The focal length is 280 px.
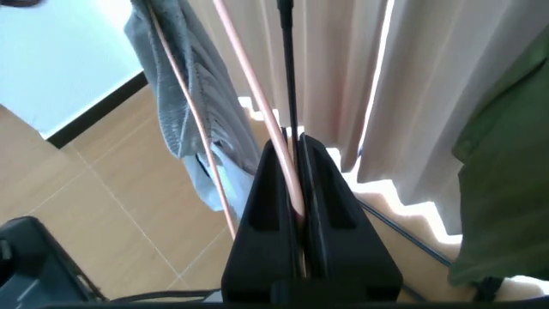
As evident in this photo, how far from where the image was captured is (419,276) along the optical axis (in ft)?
3.052

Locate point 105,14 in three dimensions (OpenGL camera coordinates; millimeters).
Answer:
(-878, 738, -1442)

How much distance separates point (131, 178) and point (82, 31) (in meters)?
0.797

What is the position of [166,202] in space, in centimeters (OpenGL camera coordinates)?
(-48.9, -21.5, -128.0)

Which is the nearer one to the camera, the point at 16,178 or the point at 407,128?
the point at 407,128

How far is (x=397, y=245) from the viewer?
990 millimetres

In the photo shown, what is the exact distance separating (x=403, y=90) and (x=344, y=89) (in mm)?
186

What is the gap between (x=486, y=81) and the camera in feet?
1.784

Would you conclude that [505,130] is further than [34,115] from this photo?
No

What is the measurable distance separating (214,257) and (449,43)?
1026 mm

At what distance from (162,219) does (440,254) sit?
110.1cm

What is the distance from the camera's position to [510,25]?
0.461 meters

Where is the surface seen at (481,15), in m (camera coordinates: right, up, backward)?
(0.359, 0.242, -0.480)

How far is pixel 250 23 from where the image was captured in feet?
2.930

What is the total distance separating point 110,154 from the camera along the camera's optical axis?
1.482m

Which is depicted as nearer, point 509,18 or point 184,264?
point 509,18

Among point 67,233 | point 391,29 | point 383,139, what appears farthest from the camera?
point 67,233

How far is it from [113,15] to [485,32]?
65.29 inches

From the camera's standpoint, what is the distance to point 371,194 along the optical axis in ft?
3.607

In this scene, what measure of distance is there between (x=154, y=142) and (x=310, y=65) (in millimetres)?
999

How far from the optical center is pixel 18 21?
3.978ft

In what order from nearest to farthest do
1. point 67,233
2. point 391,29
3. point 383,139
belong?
point 391,29 < point 383,139 < point 67,233

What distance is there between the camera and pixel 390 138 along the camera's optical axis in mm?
898
